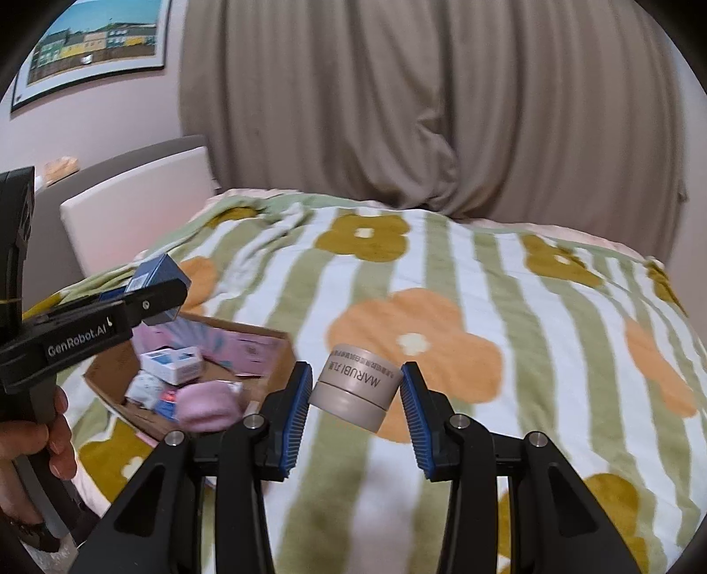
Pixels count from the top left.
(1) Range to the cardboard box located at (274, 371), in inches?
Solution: 10.1 inches.
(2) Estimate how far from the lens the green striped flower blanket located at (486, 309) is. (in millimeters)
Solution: 449 millimeters.
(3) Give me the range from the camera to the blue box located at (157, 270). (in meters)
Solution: 0.154 meters.
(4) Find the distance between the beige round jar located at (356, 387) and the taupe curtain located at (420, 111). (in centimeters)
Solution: 89.7 centimeters.
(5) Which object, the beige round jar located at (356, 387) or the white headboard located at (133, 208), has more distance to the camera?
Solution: The white headboard.
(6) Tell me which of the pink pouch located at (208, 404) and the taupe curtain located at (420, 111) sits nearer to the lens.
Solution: The pink pouch.
